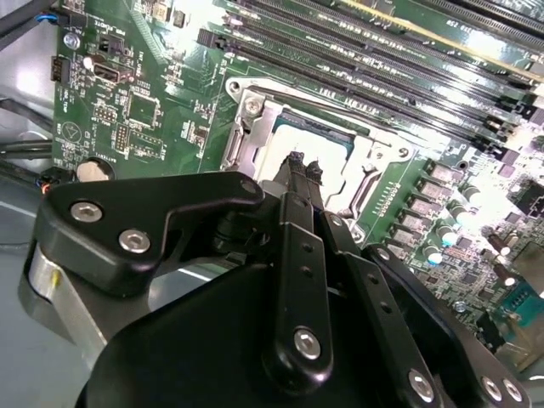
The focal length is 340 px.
The depth offset of the point at column 414, row 142 relative to the point at column 382, row 358 is 10.4 cm.
Taking depth into account, the point at column 365, row 303 and the point at column 414, row 142 are 11.8 cm apart.
The distance separating the point at column 211, row 386 and the point at column 382, row 358 is roughly 3.5 cm.
Looking through the camera, the point at column 354, row 31 is about 15.3 cm away.
Of the point at column 211, row 386 and the point at column 458, row 226, the more distant from the viewpoint is the point at column 458, row 226.
Taking depth into account, the point at column 354, row 31 and the point at column 454, row 159 are 8.3 cm apart.
